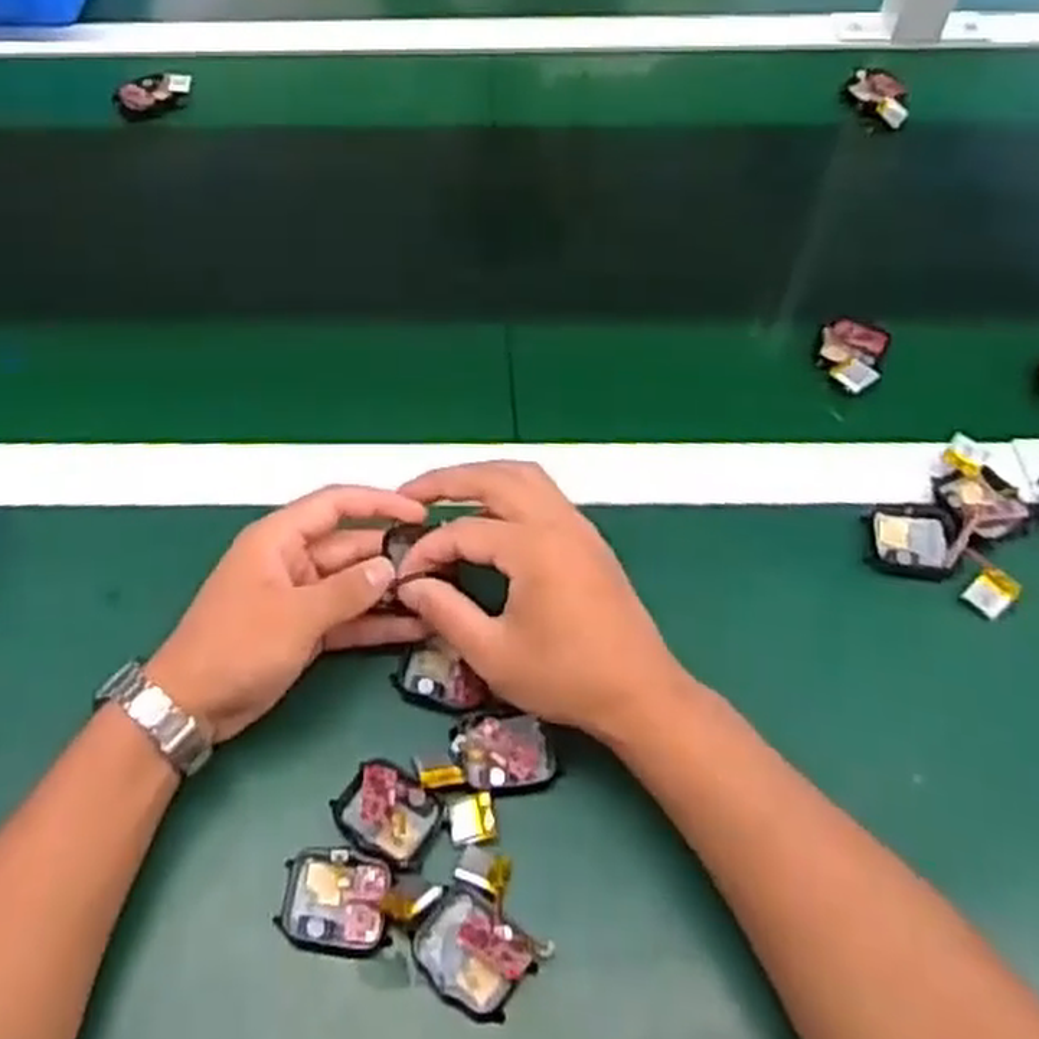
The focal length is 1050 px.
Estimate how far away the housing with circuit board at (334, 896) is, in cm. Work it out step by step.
Endpoints: (275, 917), (386, 916)
True size ≈ 4.8 cm
Size in pixels = √((386 - 275)² + (917 - 916)²) = 111 px
Distance = focal length · true size / size in pixels = 1050 · 4.8 / 111 = 45.4 cm
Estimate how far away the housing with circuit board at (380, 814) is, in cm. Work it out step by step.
Endpoints: (345, 787), (430, 843)
True size ≈ 4.5 cm
Size in pixels = √((430 - 345)² + (843 - 787)²) = 102 px
Distance = focal length · true size / size in pixels = 1050 · 4.5 / 102 = 46.3 cm
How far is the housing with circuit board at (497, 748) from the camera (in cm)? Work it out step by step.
Endpoints: (450, 753), (555, 753)
True size ≈ 4.9 cm
Size in pixels = 555 - 450 = 105 px
Distance = focal length · true size / size in pixels = 1050 · 4.9 / 105 = 49.0 cm
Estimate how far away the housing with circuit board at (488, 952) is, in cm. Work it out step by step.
Endpoints: (423, 917), (515, 990)
True size ≈ 4.9 cm
Size in pixels = √((515 - 423)² + (990 - 917)²) = 117 px
Distance = focal length · true size / size in pixels = 1050 · 4.9 / 117 = 44.0 cm
